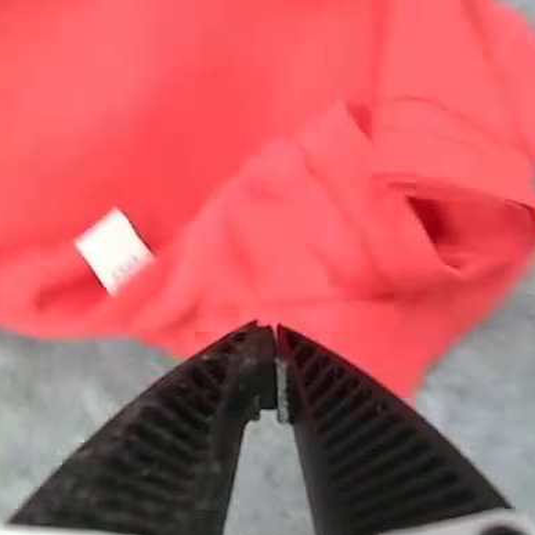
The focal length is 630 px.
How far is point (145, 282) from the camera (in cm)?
18.1
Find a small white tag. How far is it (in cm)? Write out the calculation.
Pixel: (111, 245)
Edges: (94, 224), (133, 275)
Size in pixels = sqrt((133 - 94)^2 + (275 - 224)^2) = 64 px
Physical size ≈ 1.8 cm
Depth = focal length * physical size / size in pixels = 630 * 1.8 / 64 = 17.7 cm
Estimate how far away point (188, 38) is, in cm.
17.5
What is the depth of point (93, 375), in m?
0.19
